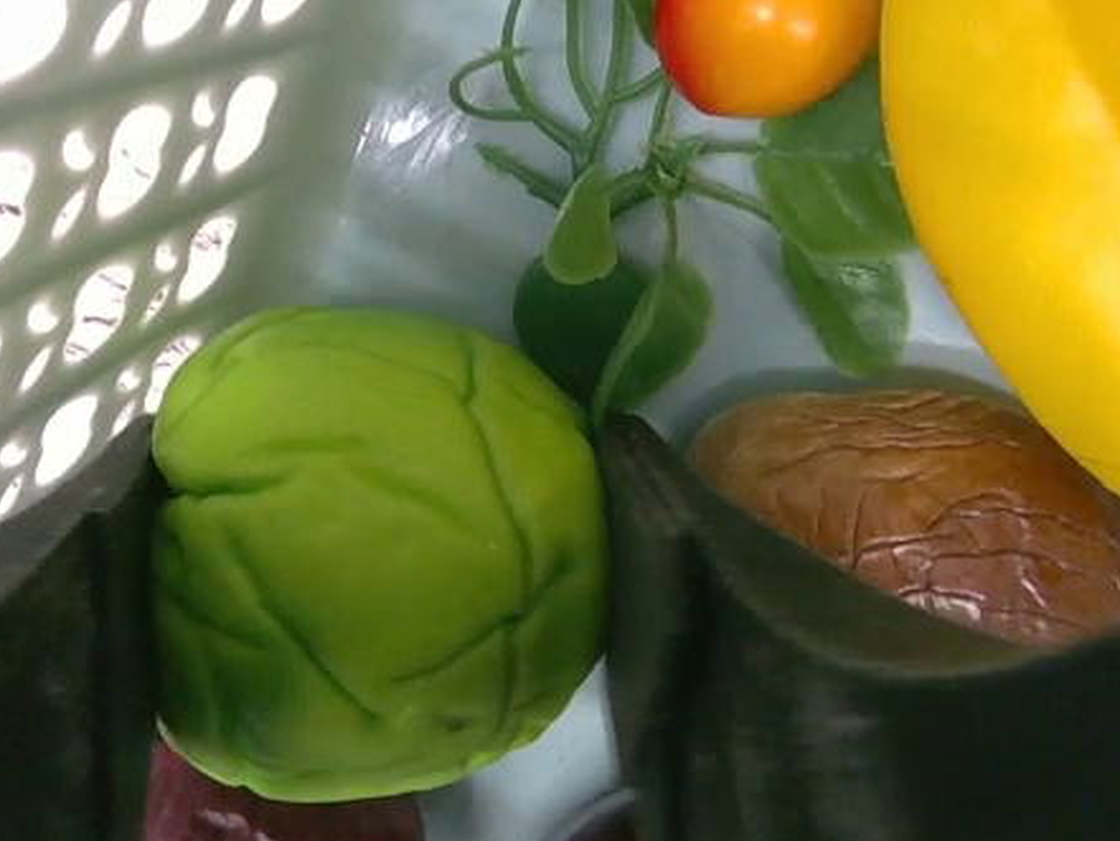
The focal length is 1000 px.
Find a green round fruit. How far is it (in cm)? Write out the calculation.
Pixel: (384, 544)
Endpoints: (379, 311), (379, 796)
Apparent size = 796 - 311 = 485 px
Real size ~ 5.9 cm
Distance = focal length * real size / apparent size = 1000 * 5.9 / 485 = 12.2 cm
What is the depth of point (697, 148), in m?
0.141
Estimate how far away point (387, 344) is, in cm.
13.0
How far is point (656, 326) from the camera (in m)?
0.149
